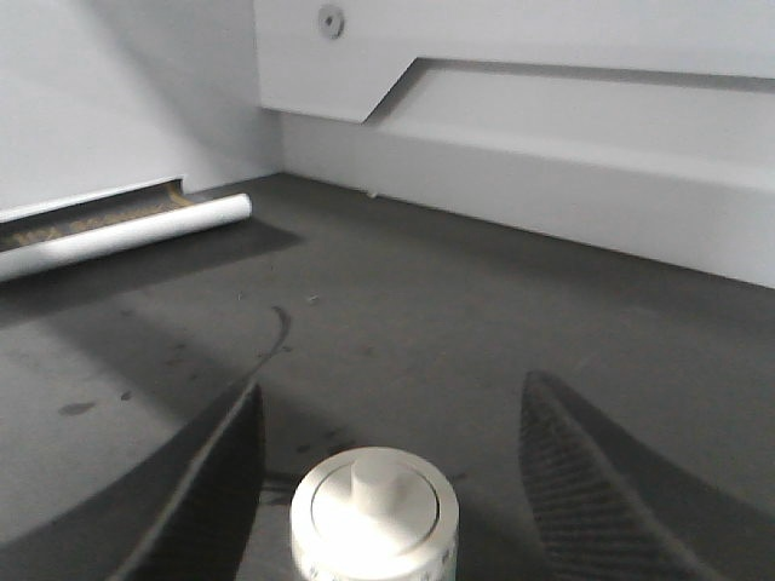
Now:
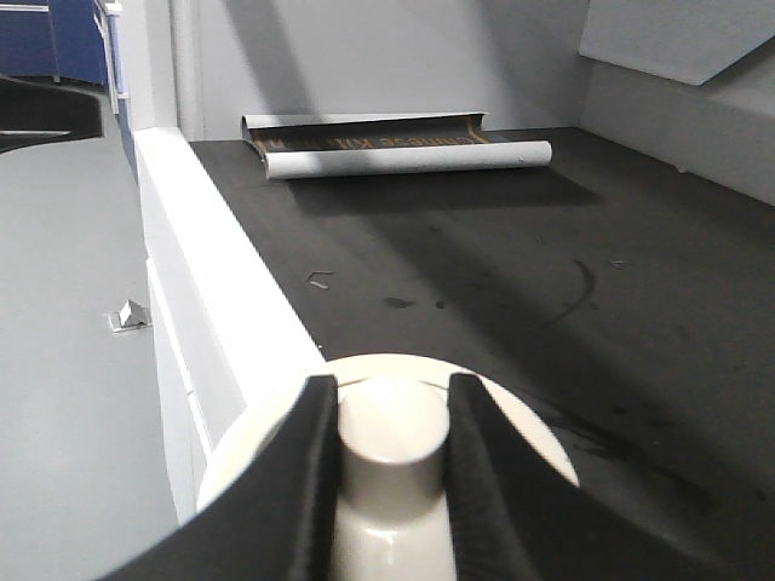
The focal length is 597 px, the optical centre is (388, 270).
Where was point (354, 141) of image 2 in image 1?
[38, 232]
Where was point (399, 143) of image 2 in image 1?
[89, 226]
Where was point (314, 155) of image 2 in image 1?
out of view
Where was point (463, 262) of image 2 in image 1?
[156, 340]
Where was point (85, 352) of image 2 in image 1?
out of view
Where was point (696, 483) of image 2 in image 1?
hidden
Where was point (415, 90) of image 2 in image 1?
[98, 168]
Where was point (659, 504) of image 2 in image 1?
hidden
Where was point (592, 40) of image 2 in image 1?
[270, 94]
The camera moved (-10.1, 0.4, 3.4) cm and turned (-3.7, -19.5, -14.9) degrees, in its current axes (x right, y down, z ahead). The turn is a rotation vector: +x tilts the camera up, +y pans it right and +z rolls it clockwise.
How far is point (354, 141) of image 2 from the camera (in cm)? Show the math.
In image 1: (38, 232)
Lens distortion: small
With the camera's turn undone = (38, 232) rotated by (3.7, 19.5, 14.9) degrees = (292, 145)
Parallax in x = 292 − 354 = -62 px
Pixels from centre = 292 − 388 = -96 px
Depth = (focal length × move right − pixels from centre × move ahead) ÷ parallax = (597 × (-10.1) − (-96) × 3.4) ÷ (-62) = (-6029.7 − (-326.4)) ÷ (-62) = -5703.3 ÷ (-62) = 92.0 cm
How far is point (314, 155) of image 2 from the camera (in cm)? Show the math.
In image 1: out of view, so can't triangulate
Estimated depth ≈ 76.5 cm
